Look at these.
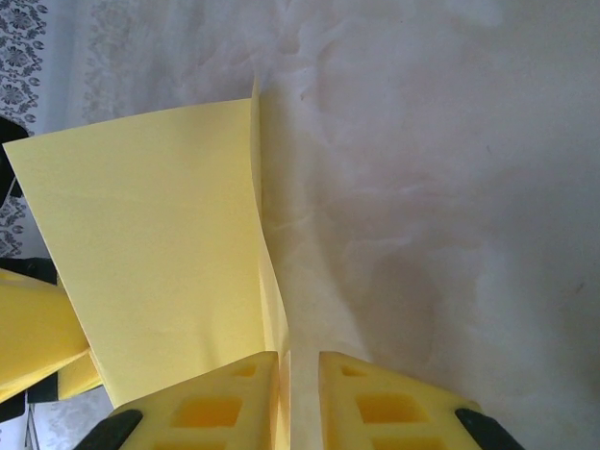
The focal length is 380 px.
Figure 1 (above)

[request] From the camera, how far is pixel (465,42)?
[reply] 8.4 centimetres
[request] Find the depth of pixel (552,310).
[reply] 6.7 centimetres
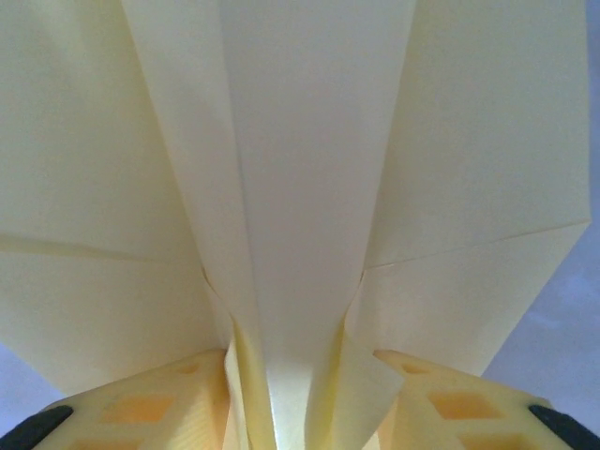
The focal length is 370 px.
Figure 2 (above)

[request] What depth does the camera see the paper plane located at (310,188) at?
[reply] 8.2 centimetres
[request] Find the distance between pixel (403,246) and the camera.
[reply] 8.8 centimetres
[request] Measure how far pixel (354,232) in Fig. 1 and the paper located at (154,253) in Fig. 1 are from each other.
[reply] 6.1 centimetres
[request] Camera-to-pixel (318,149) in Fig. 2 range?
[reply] 8.0 centimetres
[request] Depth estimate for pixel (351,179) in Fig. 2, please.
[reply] 8.4 centimetres
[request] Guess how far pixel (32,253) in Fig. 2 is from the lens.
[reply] 8.4 centimetres
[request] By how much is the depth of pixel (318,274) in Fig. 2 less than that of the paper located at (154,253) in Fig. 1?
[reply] 2.8 centimetres
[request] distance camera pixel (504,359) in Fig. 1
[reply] 7.2 centimetres
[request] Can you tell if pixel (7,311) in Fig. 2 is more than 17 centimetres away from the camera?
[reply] No
